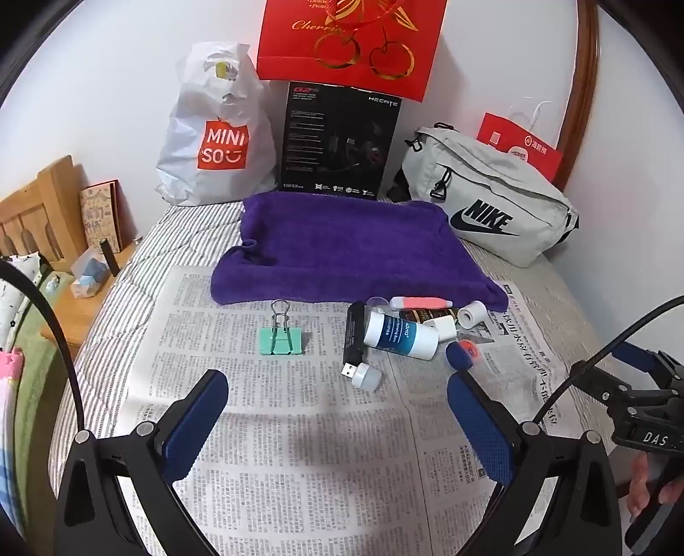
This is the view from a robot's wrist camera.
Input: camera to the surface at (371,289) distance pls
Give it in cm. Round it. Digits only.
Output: 31
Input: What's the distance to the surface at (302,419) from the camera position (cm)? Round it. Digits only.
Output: 20
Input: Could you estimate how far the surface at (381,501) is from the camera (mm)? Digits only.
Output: 161
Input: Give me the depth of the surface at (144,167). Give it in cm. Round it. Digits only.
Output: 48
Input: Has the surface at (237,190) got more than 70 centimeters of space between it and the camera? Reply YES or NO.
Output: NO.
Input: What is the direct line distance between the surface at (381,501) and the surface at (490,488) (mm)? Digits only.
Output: 113
